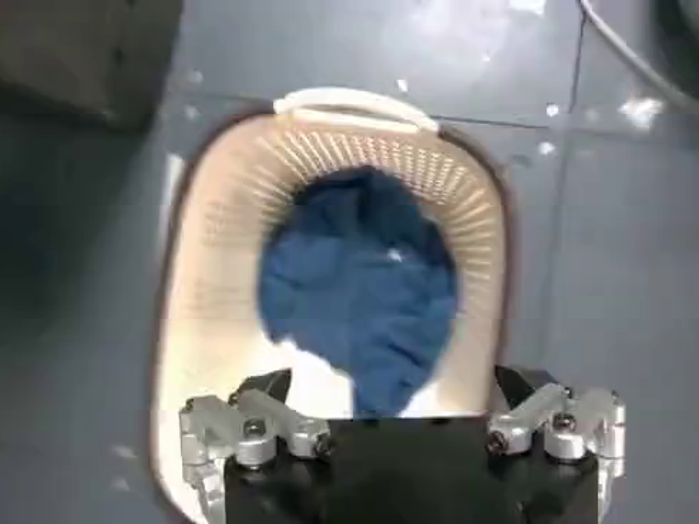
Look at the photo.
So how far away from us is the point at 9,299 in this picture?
543 millimetres
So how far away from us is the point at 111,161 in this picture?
503 millimetres
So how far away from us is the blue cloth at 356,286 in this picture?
448 millimetres
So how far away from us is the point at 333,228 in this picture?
443 millimetres
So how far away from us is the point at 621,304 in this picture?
415 millimetres
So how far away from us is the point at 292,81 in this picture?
458 millimetres
